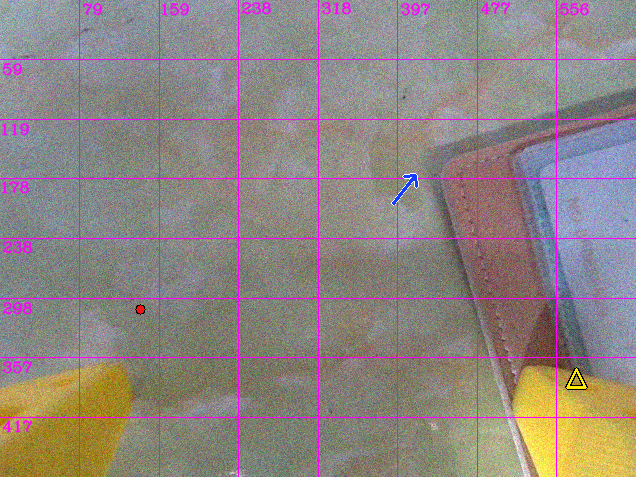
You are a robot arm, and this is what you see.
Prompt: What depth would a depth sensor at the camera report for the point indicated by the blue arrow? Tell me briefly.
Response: Depth: 9.8 cm.

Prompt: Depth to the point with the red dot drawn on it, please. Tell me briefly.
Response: About 9.7 cm from the camera.

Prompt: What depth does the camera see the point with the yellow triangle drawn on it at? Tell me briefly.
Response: The depth is 8.2 cm.

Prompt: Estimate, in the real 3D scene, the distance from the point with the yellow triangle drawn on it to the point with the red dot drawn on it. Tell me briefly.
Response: Looks like 10.1 cm.

